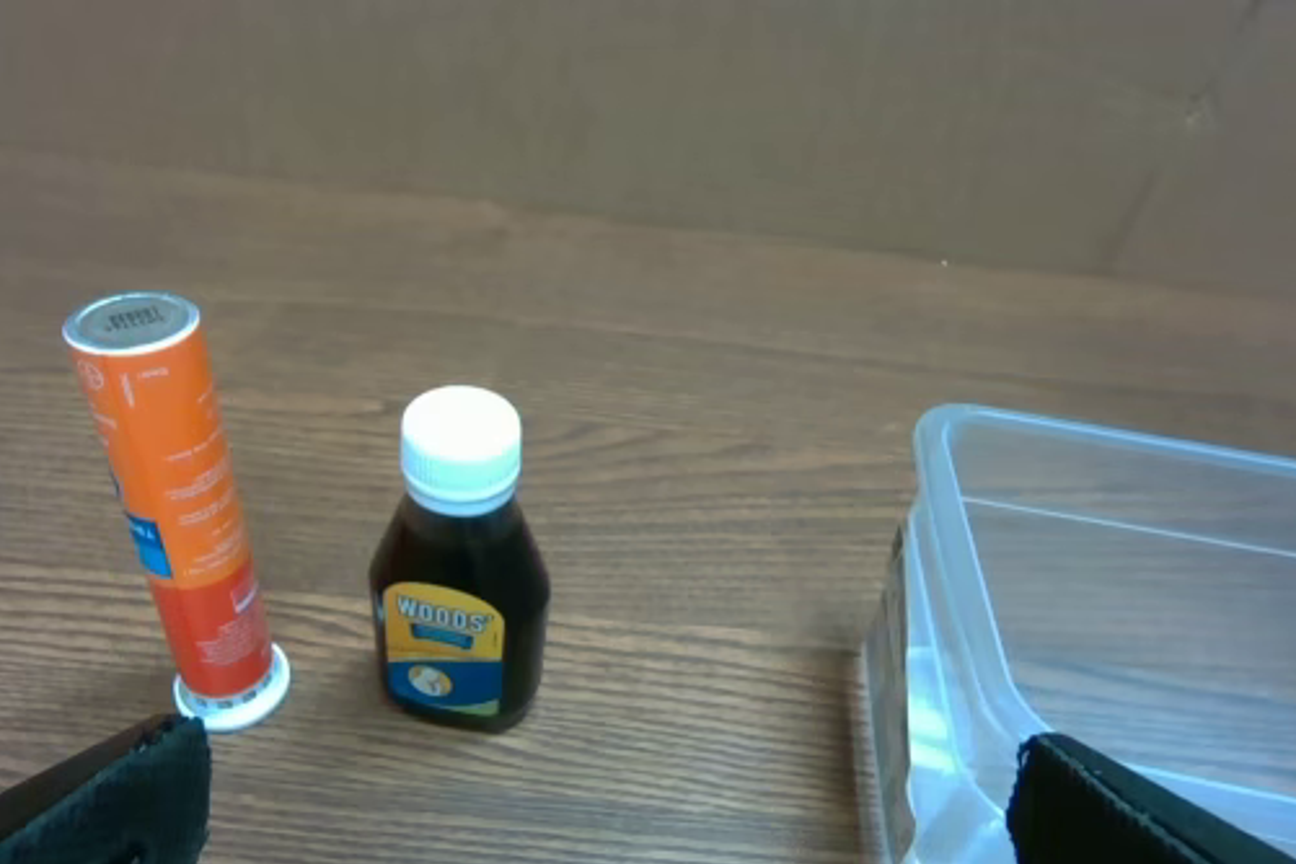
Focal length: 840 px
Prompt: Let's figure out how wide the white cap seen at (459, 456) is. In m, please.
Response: 0.028

